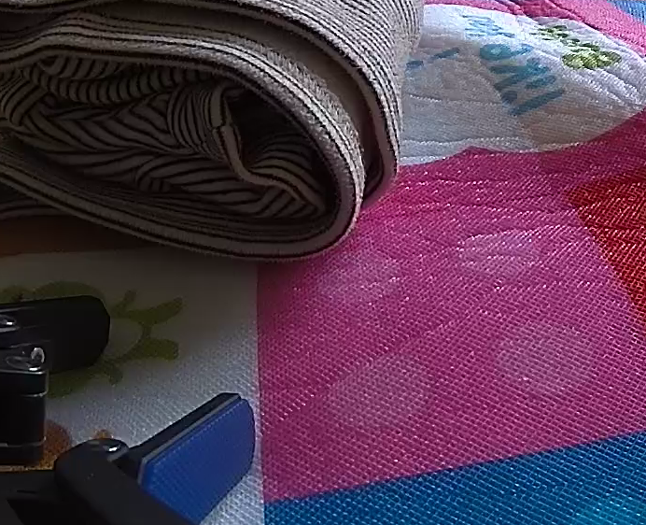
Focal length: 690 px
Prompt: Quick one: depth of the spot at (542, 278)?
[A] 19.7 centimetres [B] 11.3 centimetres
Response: [A]

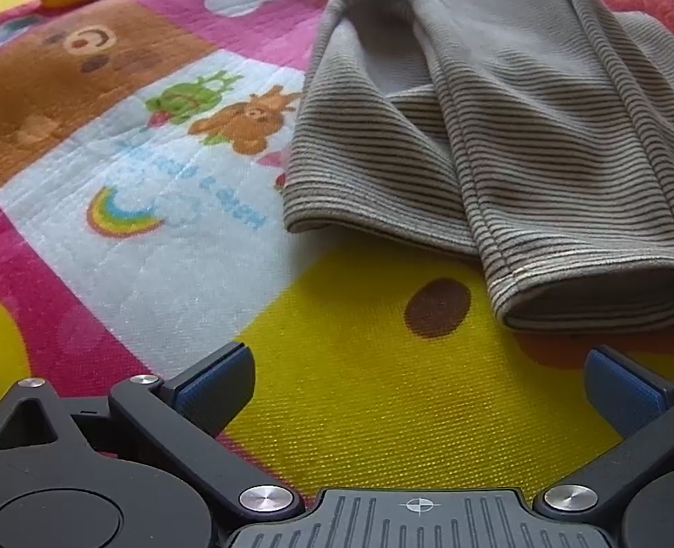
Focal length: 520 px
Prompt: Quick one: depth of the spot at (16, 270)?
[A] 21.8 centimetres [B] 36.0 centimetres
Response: [A]

